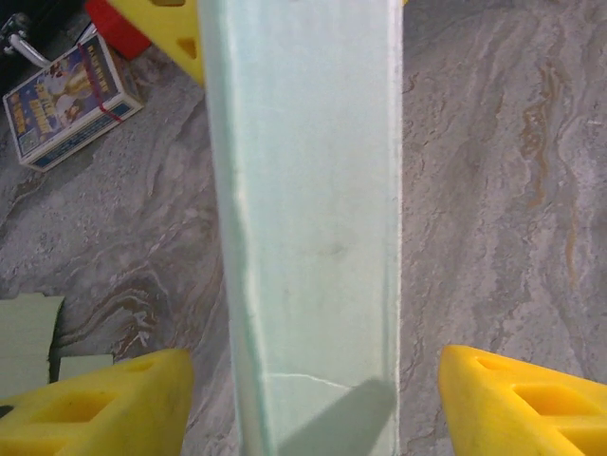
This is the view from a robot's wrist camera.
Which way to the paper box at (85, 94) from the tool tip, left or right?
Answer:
Left
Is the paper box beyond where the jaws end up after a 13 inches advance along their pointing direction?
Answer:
No
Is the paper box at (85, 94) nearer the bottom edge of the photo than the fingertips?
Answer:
No
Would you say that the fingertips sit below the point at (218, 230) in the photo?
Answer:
Yes
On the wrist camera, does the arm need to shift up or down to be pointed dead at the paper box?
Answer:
Up
